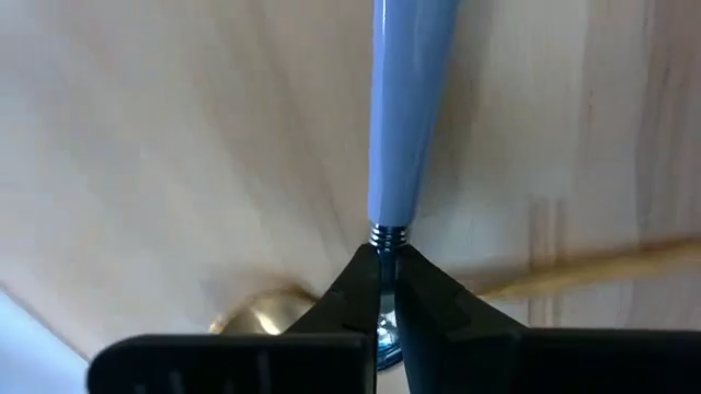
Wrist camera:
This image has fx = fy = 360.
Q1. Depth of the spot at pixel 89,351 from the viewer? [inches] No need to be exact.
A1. About 6 in.

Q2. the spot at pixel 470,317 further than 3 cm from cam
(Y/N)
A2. Y

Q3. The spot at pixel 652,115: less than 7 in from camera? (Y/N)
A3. Y

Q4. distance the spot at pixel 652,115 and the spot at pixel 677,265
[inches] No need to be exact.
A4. roughly 2 in

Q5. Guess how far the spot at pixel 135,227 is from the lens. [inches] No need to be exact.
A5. 4 in.

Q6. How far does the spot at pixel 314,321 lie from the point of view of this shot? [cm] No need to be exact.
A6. Somewhere near 6 cm.

